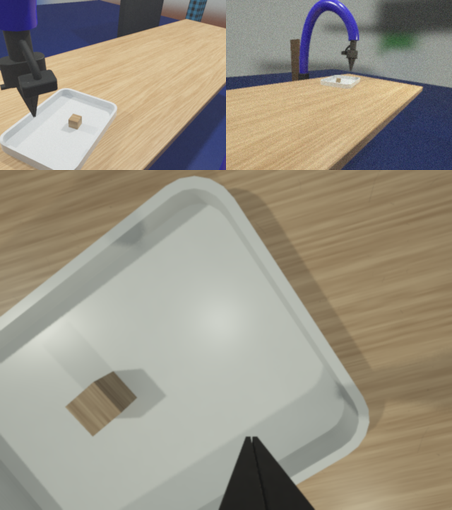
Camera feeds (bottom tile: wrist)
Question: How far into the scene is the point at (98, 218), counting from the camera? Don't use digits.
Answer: one hundred seventy-three millimetres

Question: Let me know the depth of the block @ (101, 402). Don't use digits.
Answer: one hundred sixty-one millimetres

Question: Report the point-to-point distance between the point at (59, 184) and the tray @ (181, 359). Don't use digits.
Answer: one hundred forty-three millimetres

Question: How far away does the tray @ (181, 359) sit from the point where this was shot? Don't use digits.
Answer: one hundred eighty-one millimetres

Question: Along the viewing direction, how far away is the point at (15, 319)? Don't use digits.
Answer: one hundred sixty millimetres

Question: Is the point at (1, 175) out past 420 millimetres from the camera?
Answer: no

